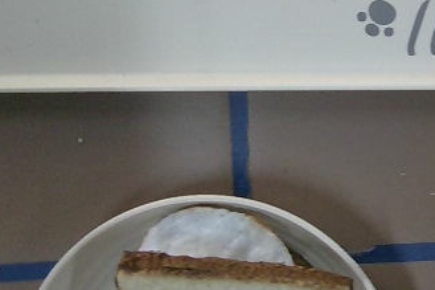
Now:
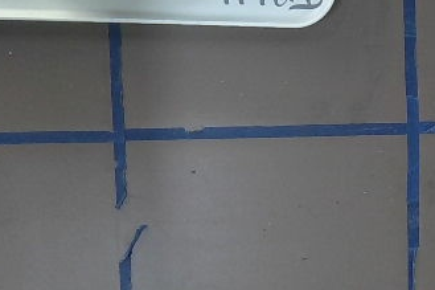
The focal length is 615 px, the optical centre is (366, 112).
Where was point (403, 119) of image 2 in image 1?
out of view
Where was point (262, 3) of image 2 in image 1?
out of view
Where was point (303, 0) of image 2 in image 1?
out of view
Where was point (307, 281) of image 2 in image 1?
out of view
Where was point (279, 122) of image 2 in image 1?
out of view
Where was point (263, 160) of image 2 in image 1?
out of view
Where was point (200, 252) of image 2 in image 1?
out of view
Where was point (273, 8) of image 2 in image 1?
out of view
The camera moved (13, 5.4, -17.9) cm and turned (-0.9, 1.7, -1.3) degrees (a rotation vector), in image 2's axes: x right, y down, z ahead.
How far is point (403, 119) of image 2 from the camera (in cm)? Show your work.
Same point in image 1: out of view, so can't triangulate
Depth ≈ 51.4 cm
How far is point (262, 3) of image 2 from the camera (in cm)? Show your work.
Same point in image 1: out of view, so can't triangulate
Depth ≈ 50.4 cm
